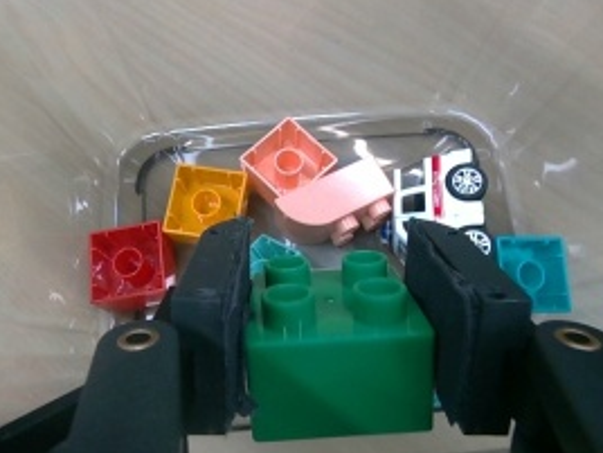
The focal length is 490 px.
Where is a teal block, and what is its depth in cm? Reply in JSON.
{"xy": [532, 271], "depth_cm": 20.7}
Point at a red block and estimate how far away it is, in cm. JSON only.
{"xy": [131, 264], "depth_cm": 21.0}
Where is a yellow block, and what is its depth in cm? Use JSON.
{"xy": [205, 199], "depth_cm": 22.0}
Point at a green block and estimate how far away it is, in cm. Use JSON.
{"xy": [340, 354], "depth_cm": 8.3}
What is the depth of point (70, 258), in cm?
23.1
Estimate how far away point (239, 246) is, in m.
0.092
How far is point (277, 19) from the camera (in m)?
0.276
